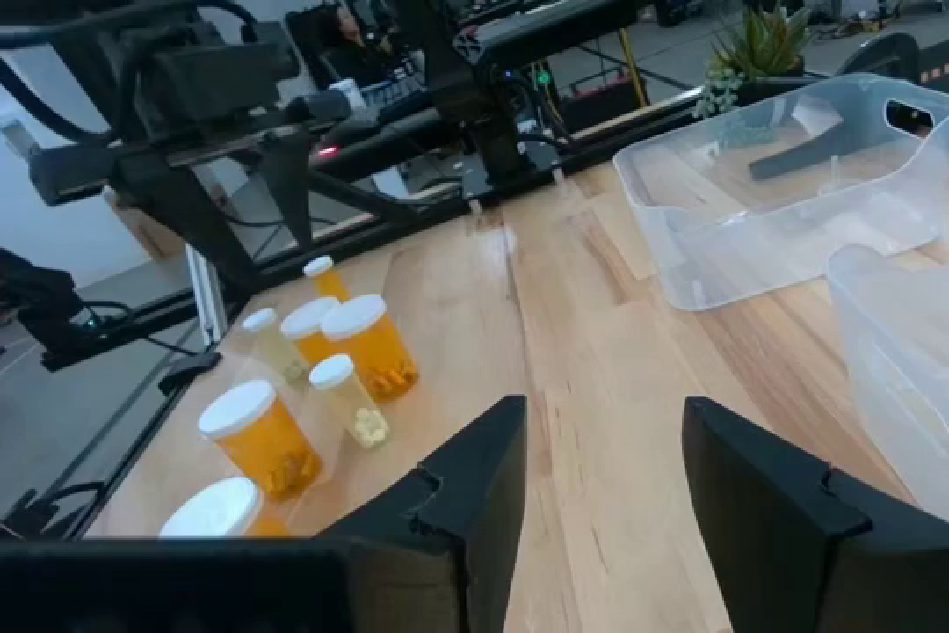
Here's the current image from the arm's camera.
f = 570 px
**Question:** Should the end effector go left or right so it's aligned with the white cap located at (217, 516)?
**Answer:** left

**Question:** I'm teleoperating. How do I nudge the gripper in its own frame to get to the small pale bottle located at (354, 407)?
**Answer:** 13.9 centimetres to the left, 12.0 centimetres down, 21.7 centimetres forward

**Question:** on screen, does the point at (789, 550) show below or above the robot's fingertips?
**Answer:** below

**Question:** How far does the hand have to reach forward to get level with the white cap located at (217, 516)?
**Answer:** 10.8 centimetres

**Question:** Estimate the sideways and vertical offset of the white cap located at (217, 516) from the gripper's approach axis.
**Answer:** 16.2 centimetres to the left, 11.4 centimetres down

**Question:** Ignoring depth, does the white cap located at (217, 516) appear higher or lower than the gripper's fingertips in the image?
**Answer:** lower

